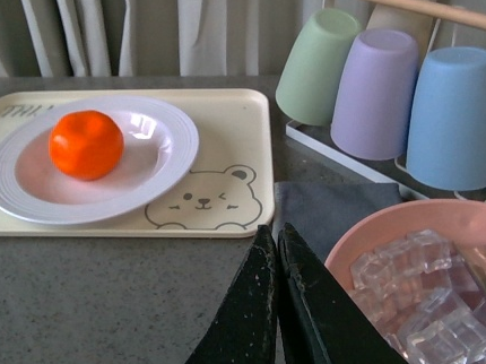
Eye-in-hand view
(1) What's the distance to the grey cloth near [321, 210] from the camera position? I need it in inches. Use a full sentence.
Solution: The camera is separated from the grey cloth near [321, 210] by 16.7 inches.
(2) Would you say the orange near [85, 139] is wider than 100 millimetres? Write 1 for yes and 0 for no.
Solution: 0
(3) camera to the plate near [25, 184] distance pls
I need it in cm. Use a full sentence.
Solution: Measured from the camera, the plate near [25, 184] is 45.3 centimetres away.
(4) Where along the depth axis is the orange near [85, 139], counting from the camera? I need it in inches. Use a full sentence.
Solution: The estimated depth of the orange near [85, 139] from the camera is 18.0 inches.
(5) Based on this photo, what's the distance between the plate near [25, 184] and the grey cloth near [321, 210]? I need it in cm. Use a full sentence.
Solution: Going straight from the plate near [25, 184] to the grey cloth near [321, 210] covers 29.6 centimetres.
